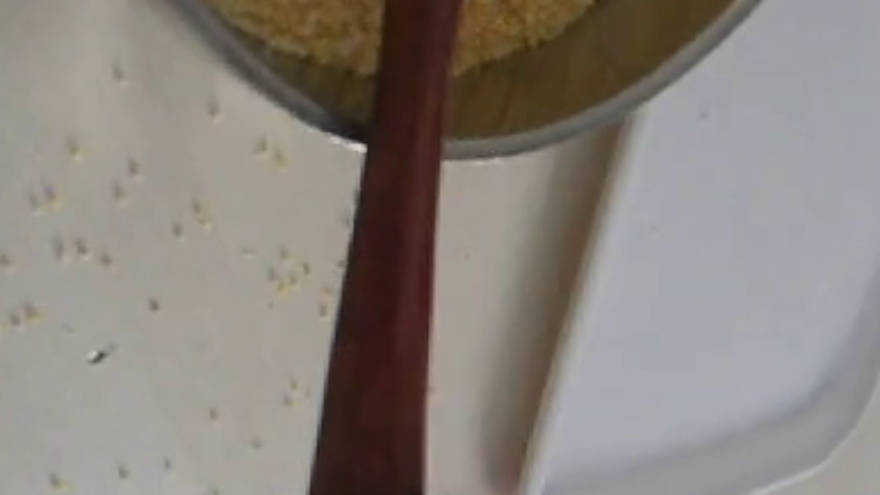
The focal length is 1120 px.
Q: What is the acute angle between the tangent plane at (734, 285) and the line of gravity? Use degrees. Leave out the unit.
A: 89
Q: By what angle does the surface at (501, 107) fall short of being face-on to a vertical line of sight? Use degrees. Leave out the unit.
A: 70
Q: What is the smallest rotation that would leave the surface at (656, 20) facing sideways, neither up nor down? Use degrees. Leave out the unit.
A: 19
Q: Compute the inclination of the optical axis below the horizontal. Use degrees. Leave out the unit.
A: 40
